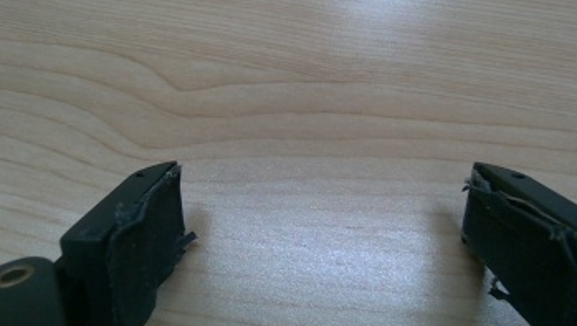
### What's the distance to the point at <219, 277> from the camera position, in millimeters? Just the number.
102

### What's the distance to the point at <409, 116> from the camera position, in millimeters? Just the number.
126

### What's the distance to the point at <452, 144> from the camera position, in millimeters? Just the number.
121

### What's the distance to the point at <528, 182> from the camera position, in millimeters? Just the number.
77

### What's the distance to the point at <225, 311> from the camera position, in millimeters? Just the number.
98

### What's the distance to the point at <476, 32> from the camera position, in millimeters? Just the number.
144

